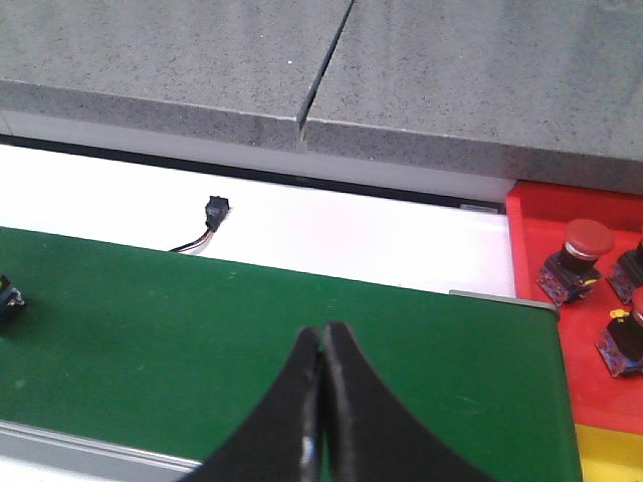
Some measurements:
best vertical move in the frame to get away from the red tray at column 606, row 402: up
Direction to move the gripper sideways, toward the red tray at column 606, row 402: right.
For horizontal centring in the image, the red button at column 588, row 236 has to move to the left.
